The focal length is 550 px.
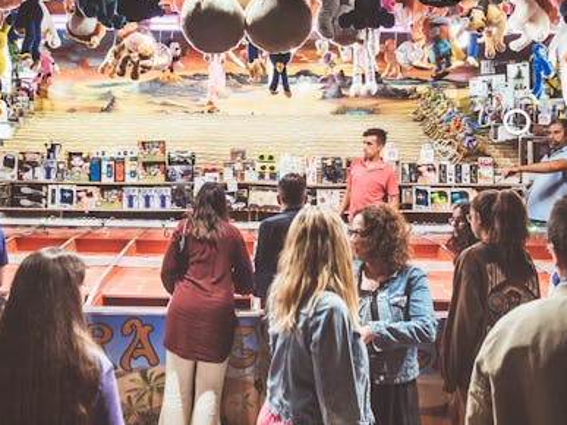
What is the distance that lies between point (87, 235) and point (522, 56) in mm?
5929

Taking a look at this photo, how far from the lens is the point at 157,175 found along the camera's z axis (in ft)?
23.7

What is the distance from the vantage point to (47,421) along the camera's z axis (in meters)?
1.40

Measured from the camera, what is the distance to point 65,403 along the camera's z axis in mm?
1434

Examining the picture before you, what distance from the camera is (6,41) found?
8.64 ft

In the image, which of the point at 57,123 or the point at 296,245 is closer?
the point at 296,245

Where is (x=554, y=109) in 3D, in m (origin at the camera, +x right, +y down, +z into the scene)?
(3.16, -1.24, 6.90)

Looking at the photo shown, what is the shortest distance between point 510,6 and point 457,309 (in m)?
2.39

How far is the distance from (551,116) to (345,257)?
581cm

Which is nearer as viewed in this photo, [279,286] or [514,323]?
[514,323]

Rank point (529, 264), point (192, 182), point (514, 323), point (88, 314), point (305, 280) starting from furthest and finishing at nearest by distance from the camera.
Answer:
point (192, 182) > point (88, 314) > point (529, 264) > point (305, 280) > point (514, 323)

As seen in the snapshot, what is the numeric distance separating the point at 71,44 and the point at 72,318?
281 inches

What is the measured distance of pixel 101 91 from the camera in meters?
7.84

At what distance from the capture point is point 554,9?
132 inches

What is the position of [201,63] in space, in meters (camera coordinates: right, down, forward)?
(-1.24, -2.22, 8.01)

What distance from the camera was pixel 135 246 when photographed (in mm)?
4958

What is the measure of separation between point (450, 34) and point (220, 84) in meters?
1.56

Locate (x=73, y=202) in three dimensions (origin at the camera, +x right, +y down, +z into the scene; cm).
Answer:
(-280, -13, 709)

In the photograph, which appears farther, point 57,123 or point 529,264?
point 57,123

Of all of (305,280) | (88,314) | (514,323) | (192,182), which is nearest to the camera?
(514,323)

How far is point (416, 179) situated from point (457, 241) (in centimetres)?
422

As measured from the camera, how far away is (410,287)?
98.0 inches

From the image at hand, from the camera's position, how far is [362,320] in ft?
8.28
